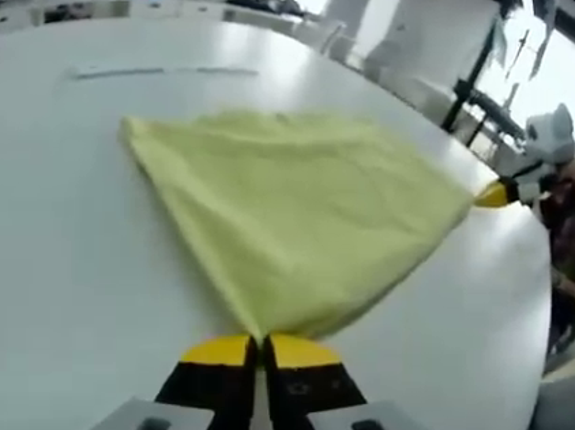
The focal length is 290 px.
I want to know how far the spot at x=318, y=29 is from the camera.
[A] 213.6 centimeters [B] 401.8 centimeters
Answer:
A
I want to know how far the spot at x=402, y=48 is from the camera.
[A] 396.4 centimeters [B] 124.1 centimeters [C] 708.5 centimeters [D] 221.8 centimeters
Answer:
A
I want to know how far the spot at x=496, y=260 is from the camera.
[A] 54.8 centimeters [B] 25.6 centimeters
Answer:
B
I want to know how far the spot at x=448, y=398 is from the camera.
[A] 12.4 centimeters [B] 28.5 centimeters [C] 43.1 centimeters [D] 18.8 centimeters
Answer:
A
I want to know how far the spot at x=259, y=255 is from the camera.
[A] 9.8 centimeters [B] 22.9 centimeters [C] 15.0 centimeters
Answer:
C
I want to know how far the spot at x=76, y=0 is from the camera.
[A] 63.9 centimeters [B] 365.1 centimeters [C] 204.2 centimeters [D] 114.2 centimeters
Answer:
D
